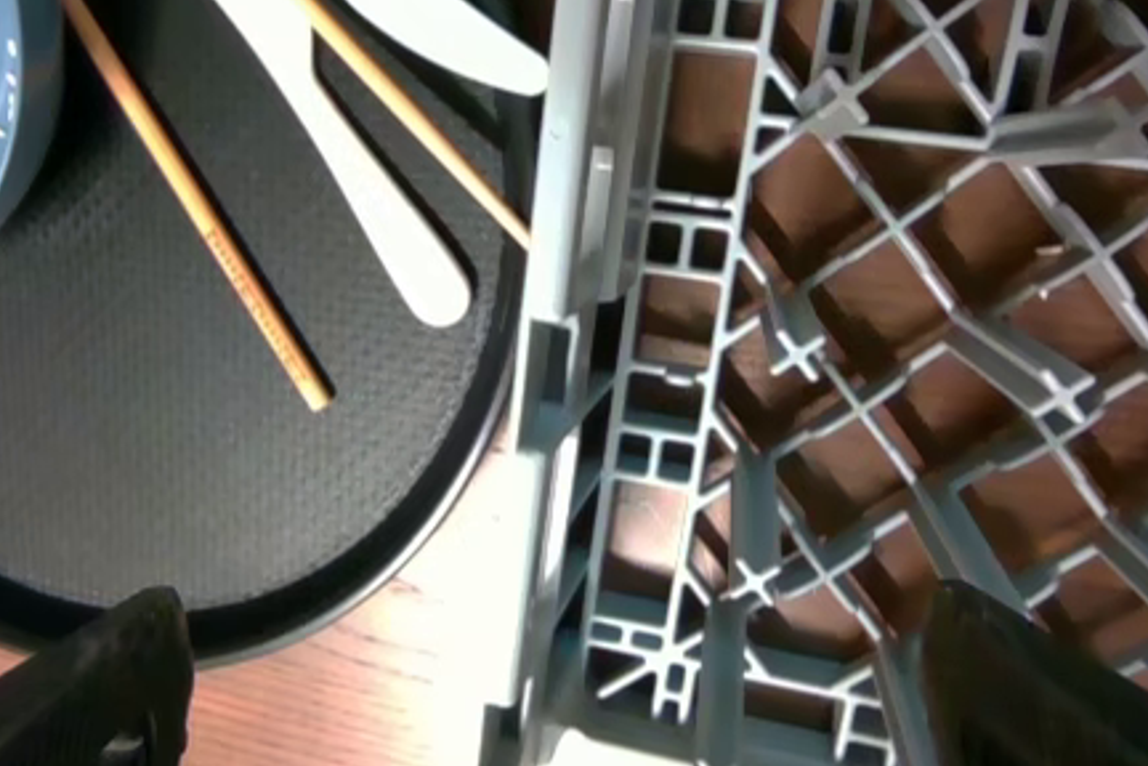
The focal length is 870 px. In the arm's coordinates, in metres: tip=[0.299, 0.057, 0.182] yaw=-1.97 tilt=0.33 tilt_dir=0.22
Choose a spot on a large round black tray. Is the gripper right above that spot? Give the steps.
Large round black tray: pixel (43, 437)
Where the gripper would land: (671, 359)
Error right in the picture ≈ -0.245 m
Error up in the picture ≈ -0.042 m
Picture right, in the arm's axes = (cos(yaw), sin(yaw)) = (cos(-1.97), sin(-1.97)) = (-0.389, -0.921)
Picture up, in the arm's axes = (-sin(yaw), cos(yaw)) = (0.921, -0.389)
Move = error right × picture right + error up × picture up = -0.245 × (-0.389, -0.921) + (-0.042) × (0.921, -0.389) = (0.057, 0.242) m
Goal = tip + move = (0.299, 0.057) + (0.057, 0.242) = (0.356, 0.299) m
Length of the move = √(0.057² + 0.242²) = 0.249 m
Lined up (within 0.02 m)? 0.249 ≥ 0.02, so no
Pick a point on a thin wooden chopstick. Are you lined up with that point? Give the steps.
Thin wooden chopstick: pixel (261, 309)
Where the gripper would land: (671, 359)
Error right in the picture ≈ -0.143 m
Error up in the picture ≈ 0.011 m
Picture right, in the arm's axes = (cos(yaw), sin(yaw)) = (cos(-1.97), sin(-1.97)) = (-0.389, -0.921)
Picture up, in the arm's axes = (-sin(yaw), cos(yaw)) = (0.921, -0.389)
Move = error right × picture right + error up × picture up = -0.143 × (-0.389, -0.921) + 0.011 × (0.921, -0.389) = (0.066, 0.127) m
Goal = tip + move = (0.299, 0.057) + (0.066, 0.127) = (0.365, 0.184) m
Length of the move = √(0.066² + 0.127²) = 0.143 m
Lined up (within 0.02 m)? 0.143 ≥ 0.02, so no
